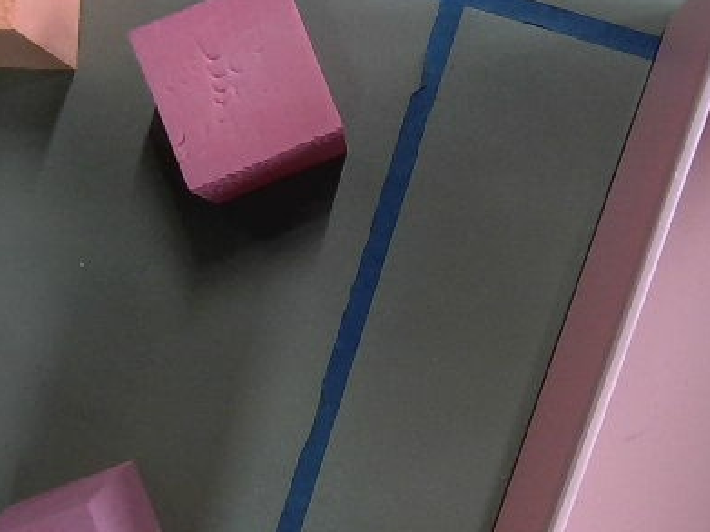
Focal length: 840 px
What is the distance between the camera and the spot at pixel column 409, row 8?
0.357 meters.

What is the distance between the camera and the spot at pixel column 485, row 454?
0.359 meters.

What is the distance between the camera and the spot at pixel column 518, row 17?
0.356 meters.

